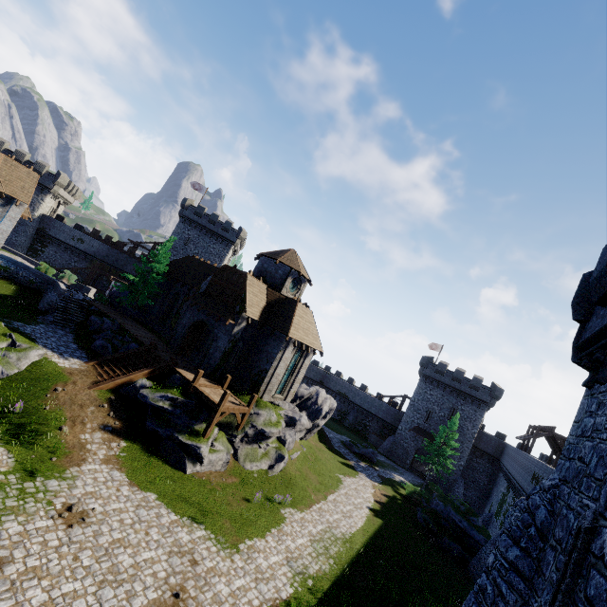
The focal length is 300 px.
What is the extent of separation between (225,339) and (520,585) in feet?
69.1

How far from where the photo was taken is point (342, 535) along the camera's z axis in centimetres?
1994

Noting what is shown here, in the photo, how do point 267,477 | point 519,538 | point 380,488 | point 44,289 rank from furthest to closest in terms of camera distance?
point 380,488 > point 44,289 > point 267,477 > point 519,538

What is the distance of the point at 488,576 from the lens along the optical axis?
8383 millimetres

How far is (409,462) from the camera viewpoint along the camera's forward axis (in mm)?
46250

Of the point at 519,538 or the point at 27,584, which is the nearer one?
the point at 519,538

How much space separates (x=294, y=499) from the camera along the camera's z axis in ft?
69.5

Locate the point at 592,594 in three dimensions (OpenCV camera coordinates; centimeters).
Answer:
(459, 462, 482)

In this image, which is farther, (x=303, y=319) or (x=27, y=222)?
(x=27, y=222)

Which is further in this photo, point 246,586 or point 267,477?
point 267,477

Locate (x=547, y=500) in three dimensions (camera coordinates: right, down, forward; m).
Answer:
(6.53, 5.26, 8.12)

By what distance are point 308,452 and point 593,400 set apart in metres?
25.2

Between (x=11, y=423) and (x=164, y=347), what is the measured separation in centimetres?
1233

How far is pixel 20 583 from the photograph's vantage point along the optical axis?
901 centimetres

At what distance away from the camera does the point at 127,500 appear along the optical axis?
14.0 m

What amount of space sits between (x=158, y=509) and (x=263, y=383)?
38.7 feet

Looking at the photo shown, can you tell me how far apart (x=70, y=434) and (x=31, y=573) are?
25.0 ft

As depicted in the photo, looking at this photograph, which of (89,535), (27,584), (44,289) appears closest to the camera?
(27,584)

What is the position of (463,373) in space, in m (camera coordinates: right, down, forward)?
(24.30, 10.60, 46.16)

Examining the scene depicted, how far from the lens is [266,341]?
86.2 ft

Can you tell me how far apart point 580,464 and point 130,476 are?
18.3m

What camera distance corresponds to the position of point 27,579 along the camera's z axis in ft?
30.1

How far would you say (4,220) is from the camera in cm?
2938
